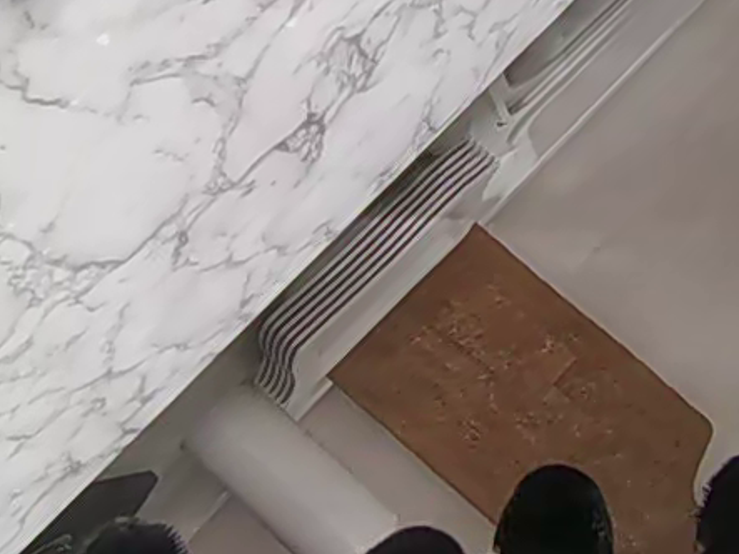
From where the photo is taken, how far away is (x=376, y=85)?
473mm

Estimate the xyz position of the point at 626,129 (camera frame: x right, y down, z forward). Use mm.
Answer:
(216, -124, 737)

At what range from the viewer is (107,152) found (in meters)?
0.297

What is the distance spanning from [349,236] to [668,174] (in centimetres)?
26.6

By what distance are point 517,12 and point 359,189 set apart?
16.2cm

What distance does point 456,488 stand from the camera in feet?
2.129

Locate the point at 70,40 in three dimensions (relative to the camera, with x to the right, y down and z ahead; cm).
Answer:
(-7.2, -5.9, 23.6)

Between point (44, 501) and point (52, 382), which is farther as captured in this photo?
point (44, 501)

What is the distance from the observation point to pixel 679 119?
0.738 metres

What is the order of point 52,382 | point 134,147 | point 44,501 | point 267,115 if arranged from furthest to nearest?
point 44,501, point 52,382, point 267,115, point 134,147

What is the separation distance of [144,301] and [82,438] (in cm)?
12.4

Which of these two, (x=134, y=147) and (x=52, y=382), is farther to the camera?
(x=52, y=382)

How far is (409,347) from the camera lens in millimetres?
679

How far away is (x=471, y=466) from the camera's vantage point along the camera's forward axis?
2.139ft

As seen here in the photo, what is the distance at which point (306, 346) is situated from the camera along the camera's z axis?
0.672 meters

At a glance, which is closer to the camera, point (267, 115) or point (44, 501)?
point (267, 115)

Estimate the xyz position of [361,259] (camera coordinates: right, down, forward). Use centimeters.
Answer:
(-0.3, -1.4, 69.0)

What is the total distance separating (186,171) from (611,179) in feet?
1.485

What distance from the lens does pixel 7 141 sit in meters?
0.249

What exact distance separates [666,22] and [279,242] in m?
0.437

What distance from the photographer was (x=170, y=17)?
26.4cm

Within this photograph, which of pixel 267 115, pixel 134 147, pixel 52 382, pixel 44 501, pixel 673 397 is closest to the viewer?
pixel 134 147

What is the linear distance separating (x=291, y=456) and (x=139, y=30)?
1.435 ft
